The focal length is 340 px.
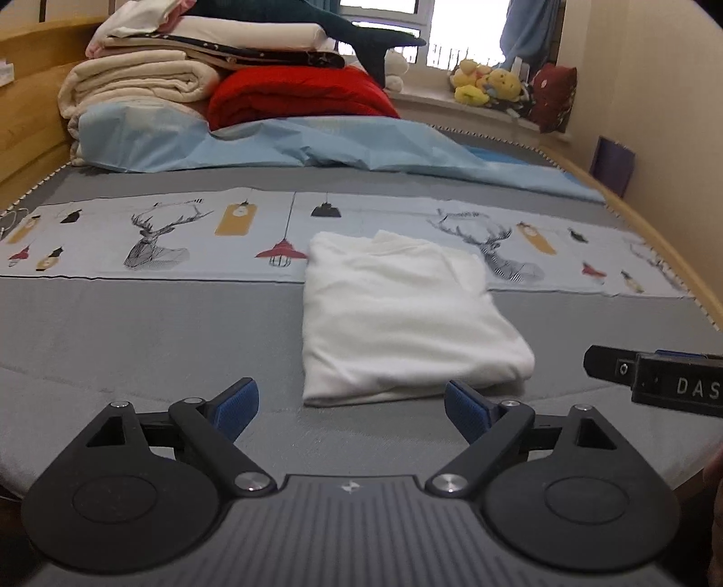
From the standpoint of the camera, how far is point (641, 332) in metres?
0.443

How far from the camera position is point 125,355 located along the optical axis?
331mm

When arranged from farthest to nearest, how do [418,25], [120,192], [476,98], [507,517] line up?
[418,25] > [476,98] > [120,192] > [507,517]

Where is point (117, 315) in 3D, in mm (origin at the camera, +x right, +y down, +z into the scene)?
(-322, 17, 375)

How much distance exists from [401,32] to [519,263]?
2.694 ft

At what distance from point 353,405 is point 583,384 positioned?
0.303 m

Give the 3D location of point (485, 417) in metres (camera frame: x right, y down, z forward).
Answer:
(0.044, 0.038, 0.102)

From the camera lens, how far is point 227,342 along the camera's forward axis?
0.367m

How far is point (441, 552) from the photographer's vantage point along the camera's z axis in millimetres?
41

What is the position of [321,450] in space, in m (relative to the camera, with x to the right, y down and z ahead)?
(-0.030, 0.134, 0.283)

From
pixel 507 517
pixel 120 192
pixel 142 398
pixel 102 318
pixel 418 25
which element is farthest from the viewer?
pixel 418 25

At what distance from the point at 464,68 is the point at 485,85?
15.8 centimetres

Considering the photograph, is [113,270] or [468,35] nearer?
[113,270]

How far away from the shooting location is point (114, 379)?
0.304 m

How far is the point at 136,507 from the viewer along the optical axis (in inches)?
1.73

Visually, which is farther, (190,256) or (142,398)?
(190,256)

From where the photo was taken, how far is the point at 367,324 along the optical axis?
354mm

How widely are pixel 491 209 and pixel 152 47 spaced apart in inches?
43.71

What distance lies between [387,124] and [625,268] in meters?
0.720

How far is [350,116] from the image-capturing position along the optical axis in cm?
81.7

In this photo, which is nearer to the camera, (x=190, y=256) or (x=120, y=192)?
(x=190, y=256)

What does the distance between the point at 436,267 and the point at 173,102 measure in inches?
35.35

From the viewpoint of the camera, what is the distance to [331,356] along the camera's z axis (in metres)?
0.333
